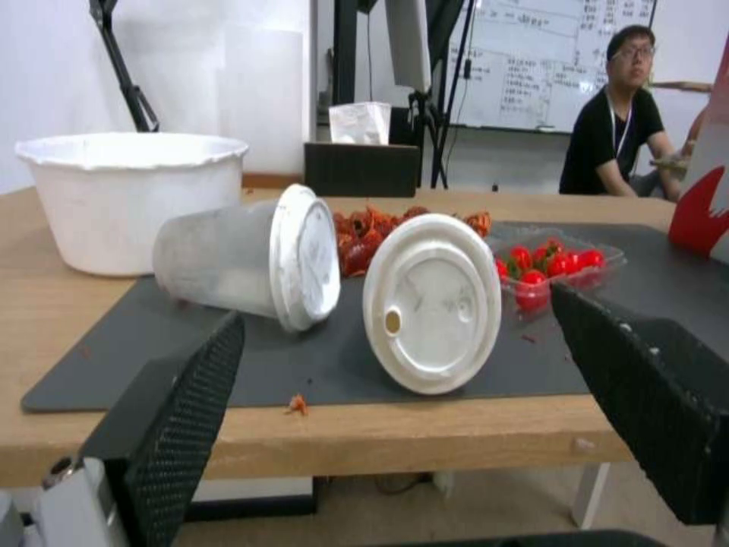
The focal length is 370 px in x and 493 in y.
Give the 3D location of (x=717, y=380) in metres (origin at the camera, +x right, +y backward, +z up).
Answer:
(0.067, -0.068, -0.014)

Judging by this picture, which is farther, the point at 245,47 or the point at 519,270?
the point at 245,47

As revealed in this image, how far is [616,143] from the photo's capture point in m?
1.918

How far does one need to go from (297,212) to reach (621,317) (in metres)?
0.221

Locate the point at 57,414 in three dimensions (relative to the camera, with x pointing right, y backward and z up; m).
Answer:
(-0.193, -0.230, -0.065)

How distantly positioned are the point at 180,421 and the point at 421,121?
2.203m

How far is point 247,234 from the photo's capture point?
10.97 inches

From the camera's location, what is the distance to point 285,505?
3.560 ft

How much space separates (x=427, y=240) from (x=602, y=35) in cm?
310.3

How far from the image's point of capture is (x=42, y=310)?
0.326 metres

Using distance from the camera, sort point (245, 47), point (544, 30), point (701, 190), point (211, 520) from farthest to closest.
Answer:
point (544, 30), point (211, 520), point (245, 47), point (701, 190)

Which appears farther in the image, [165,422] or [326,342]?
[326,342]

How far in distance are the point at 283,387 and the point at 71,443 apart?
125mm

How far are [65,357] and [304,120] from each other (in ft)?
1.994

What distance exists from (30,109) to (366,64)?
2139 mm

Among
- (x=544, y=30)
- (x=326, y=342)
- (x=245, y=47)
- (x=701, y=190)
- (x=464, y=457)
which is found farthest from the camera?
(x=544, y=30)

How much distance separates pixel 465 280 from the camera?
226mm

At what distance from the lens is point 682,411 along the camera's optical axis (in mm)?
68

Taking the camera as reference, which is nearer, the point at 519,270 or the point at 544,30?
the point at 519,270

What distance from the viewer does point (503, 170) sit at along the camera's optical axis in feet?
9.674

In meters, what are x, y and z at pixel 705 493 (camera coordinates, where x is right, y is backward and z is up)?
(0.062, -0.066, -0.029)

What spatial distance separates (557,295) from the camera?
0.113m

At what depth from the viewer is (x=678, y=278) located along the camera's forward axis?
0.458 m
